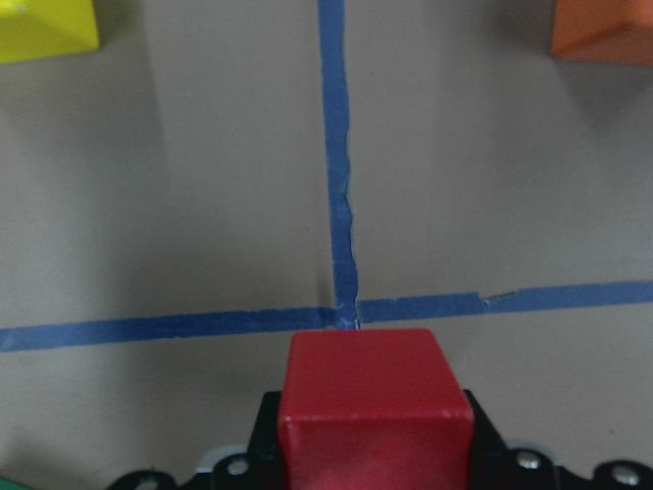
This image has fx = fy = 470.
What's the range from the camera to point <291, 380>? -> about 13.4 centimeters
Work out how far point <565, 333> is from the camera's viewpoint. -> about 18.7 centimeters
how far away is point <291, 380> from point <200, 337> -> about 6.4 centimeters
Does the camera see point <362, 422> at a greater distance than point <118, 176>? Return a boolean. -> false
